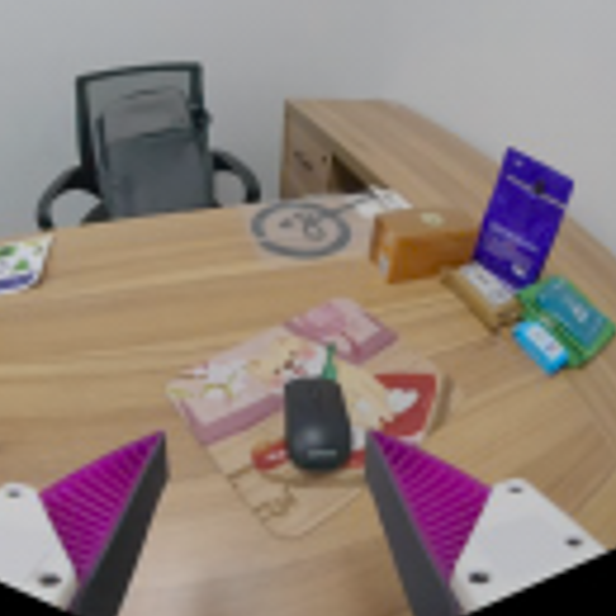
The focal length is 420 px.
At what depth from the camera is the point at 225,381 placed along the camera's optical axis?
0.41 m

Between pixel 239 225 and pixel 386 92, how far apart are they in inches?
49.18

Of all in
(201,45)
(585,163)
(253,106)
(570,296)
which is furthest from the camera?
(253,106)

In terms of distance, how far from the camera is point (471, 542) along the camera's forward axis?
83mm

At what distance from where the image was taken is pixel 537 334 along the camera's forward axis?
1.630 feet

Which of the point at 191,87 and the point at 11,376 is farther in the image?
the point at 191,87

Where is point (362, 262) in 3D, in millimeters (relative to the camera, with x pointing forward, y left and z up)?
(603, -80, 65)

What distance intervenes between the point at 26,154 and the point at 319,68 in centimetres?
131.6

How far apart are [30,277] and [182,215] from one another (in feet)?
0.88

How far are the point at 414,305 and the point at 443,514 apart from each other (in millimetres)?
457

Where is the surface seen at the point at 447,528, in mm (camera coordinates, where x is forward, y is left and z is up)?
(95, -38, -59)

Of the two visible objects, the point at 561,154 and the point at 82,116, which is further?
the point at 82,116

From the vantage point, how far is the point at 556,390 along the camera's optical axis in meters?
0.45

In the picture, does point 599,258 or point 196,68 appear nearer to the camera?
point 599,258

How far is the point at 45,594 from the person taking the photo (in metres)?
0.05

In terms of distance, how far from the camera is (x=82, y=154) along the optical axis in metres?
1.08

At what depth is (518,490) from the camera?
0.10 metres

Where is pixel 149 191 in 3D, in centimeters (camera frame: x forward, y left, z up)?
(106.7, 44.0, 32.3)

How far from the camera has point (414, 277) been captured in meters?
0.58

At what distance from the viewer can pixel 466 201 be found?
2.705ft

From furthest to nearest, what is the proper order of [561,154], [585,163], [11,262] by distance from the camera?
[561,154]
[585,163]
[11,262]

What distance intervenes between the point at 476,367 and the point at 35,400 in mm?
496

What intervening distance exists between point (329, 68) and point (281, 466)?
5.594ft
